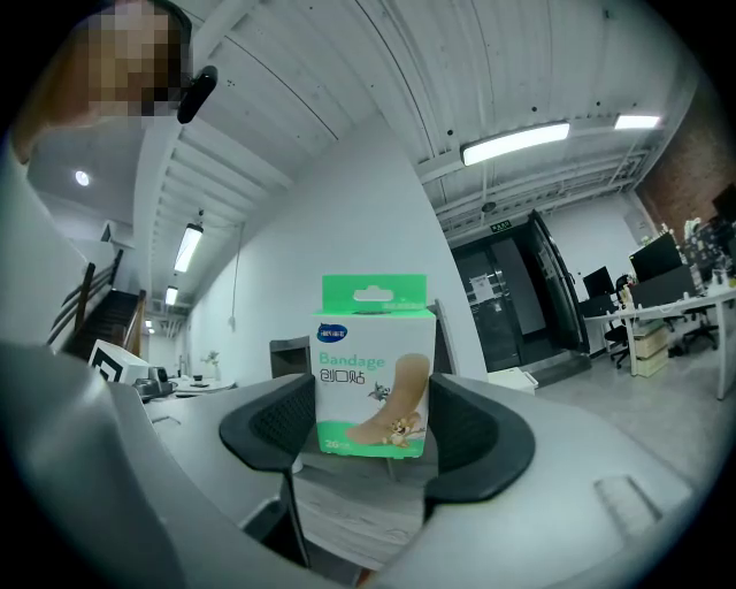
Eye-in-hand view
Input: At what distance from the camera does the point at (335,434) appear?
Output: 0.08 m
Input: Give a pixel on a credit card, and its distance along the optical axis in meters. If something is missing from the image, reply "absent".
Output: absent
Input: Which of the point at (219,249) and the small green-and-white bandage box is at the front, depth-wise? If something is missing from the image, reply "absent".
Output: The small green-and-white bandage box
